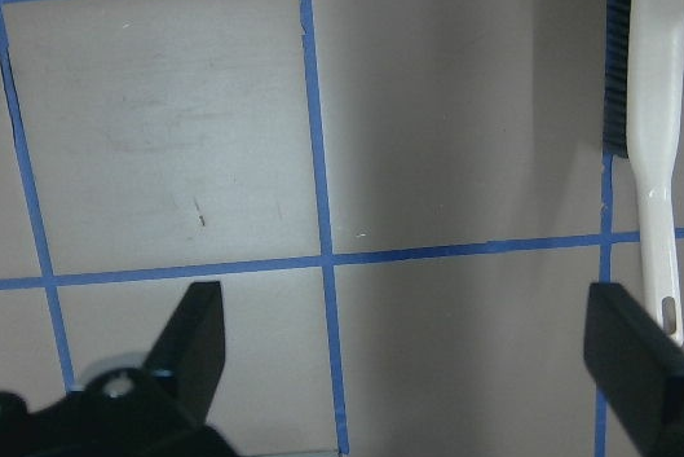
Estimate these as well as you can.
- depth to the brush at column 652, row 140: 442 millimeters
- the brush at column 652, row 140 side-to-side offset: right: 195 millimeters
